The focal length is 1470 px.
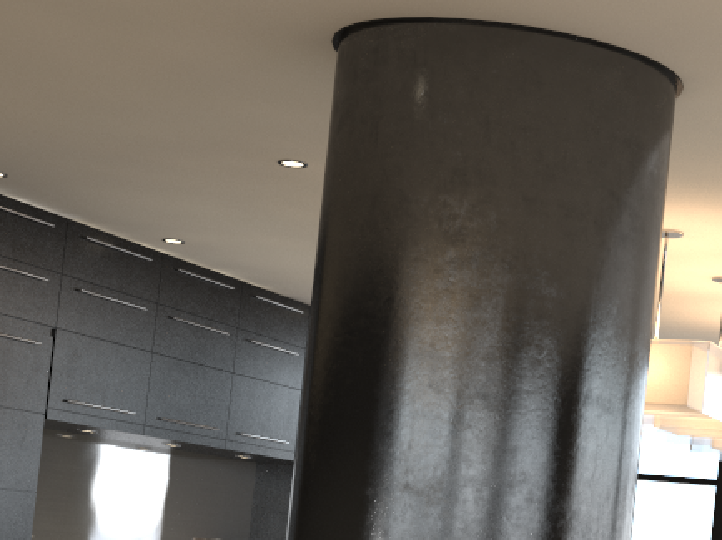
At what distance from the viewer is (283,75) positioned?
4.13 metres

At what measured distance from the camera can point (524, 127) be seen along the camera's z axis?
3.53 m

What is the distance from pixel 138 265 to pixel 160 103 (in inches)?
96.7

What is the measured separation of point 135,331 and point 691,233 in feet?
8.71

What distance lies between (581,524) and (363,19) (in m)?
1.31

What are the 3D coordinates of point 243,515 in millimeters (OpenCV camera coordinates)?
(-726, 1517, 8977)

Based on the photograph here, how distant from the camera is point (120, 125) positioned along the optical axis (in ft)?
15.8

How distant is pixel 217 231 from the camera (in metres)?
6.46

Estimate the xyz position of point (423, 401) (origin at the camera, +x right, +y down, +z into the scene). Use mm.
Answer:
(145, 305, 3411)

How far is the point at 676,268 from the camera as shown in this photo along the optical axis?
20.5ft

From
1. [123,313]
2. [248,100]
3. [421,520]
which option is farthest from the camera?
[123,313]

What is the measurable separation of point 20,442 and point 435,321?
10.5 feet

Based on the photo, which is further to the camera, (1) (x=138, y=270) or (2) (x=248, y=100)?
(1) (x=138, y=270)

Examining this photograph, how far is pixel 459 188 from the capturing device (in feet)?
11.5

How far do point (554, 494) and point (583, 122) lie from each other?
0.88m

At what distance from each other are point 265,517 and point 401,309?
18.9 ft

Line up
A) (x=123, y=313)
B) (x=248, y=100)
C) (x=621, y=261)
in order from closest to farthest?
(x=621, y=261) → (x=248, y=100) → (x=123, y=313)

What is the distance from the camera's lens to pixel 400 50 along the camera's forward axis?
3.58 meters

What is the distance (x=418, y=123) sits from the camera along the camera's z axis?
353 cm

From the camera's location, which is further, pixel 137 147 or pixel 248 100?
pixel 137 147

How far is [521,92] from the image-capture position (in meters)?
3.55

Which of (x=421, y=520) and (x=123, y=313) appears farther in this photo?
(x=123, y=313)

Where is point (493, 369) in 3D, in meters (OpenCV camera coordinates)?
(0.31, 0.23, 3.44)
